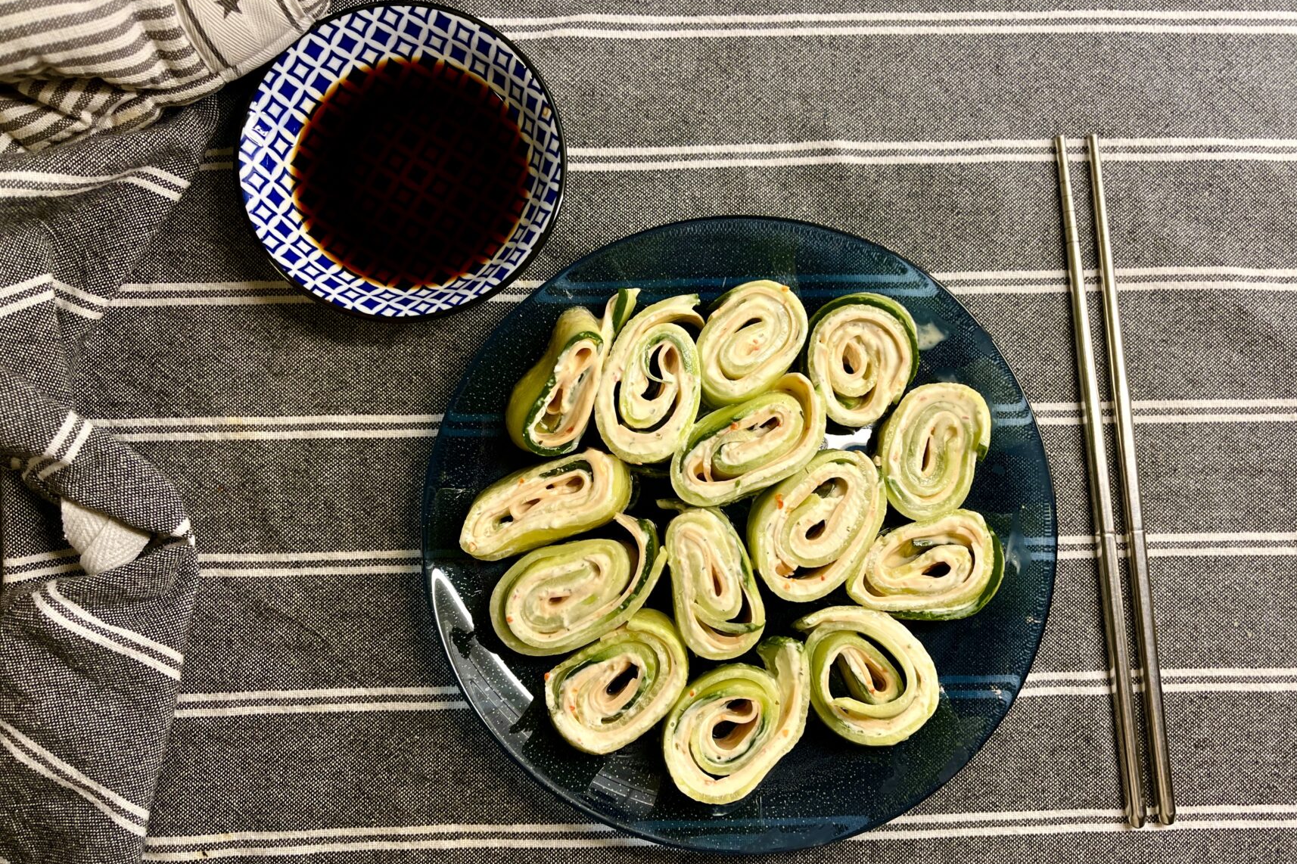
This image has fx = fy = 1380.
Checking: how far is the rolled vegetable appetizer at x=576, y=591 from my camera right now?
about 0.428 m
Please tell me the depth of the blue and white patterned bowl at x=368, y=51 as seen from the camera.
about 0.446 m
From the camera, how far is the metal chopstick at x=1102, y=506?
about 0.465 m
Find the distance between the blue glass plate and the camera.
about 0.434 m
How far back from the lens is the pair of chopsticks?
about 0.467 m
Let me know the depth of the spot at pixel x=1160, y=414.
about 0.478 m
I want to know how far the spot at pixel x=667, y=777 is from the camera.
about 0.429 m
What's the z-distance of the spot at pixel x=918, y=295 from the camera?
about 0.451 m
